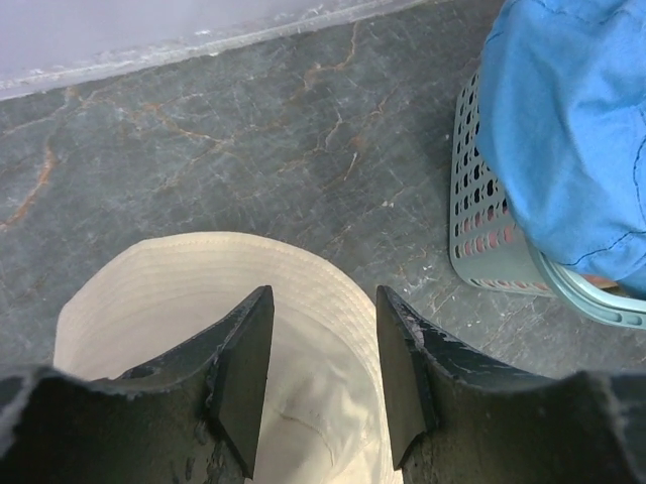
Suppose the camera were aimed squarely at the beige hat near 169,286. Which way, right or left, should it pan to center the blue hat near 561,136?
right
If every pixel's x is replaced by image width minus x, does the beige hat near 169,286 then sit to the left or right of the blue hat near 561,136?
right
